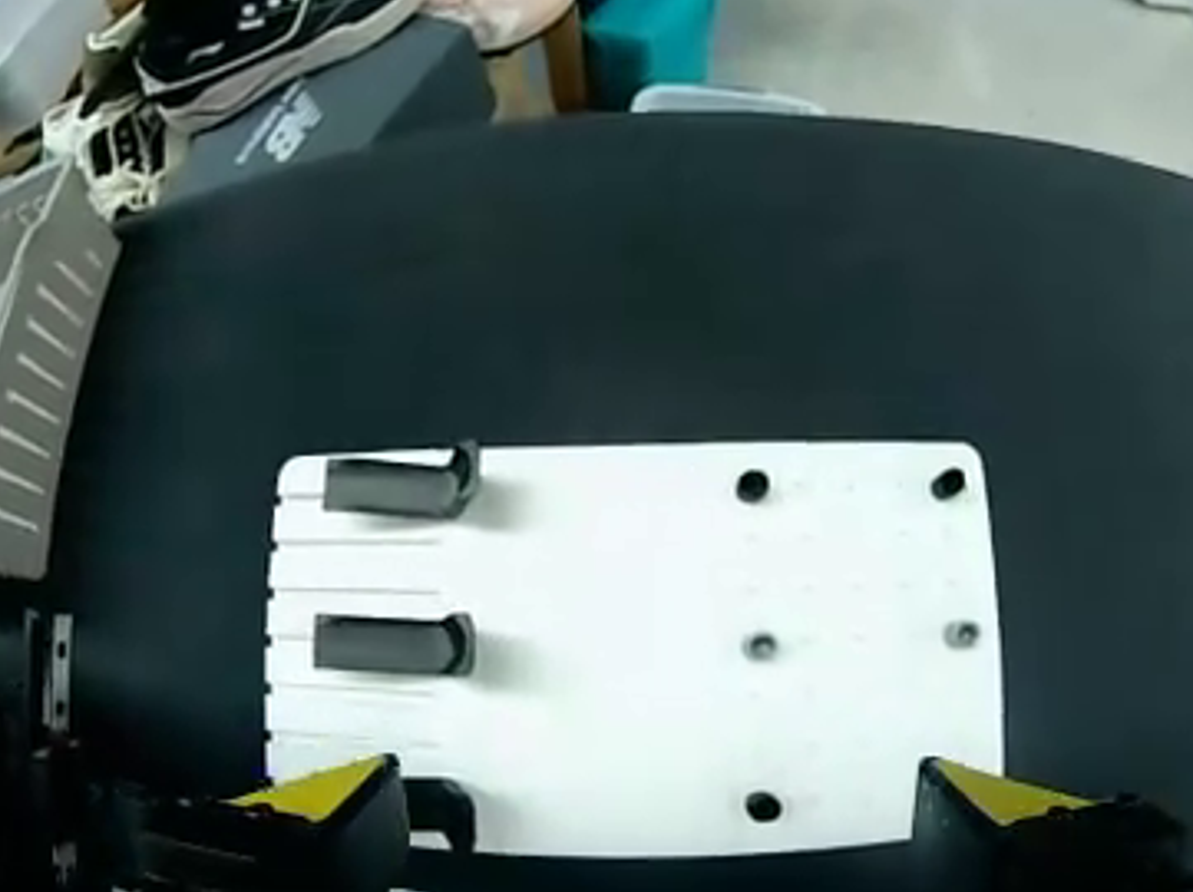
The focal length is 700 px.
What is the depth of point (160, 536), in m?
0.27
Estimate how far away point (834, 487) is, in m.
0.27
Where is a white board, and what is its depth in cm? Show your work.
Position in the image: (622, 721)
Edges: (636, 447), (636, 854)
Size in the image = 854 - 447 = 407 px
True size ~ 15.6 cm
Depth = focal length * true size / size in the image = 700 * 15.6 / 407 = 26.8 cm
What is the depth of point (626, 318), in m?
0.29
